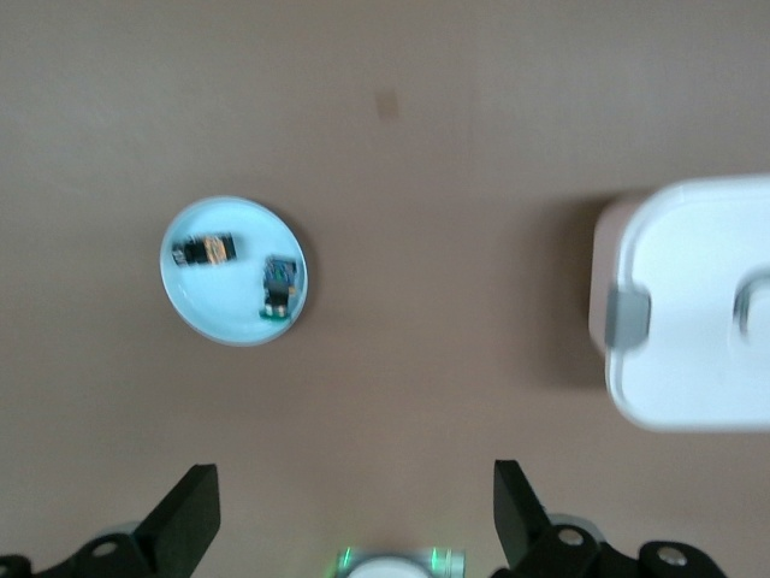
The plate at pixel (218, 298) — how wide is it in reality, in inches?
7.2 inches

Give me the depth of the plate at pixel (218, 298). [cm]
The plate at pixel (218, 298) sits about 60.5 centimeters away.

